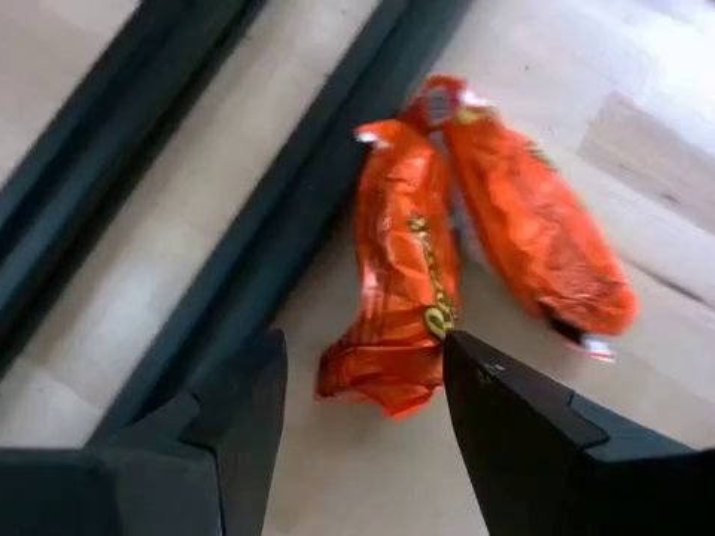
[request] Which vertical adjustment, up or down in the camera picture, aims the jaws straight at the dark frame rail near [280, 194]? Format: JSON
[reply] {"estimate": "up"}
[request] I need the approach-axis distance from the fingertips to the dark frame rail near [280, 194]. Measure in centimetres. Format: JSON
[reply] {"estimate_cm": 3.6}
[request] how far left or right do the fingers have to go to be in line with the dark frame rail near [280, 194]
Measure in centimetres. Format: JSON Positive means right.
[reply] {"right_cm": -2.3}
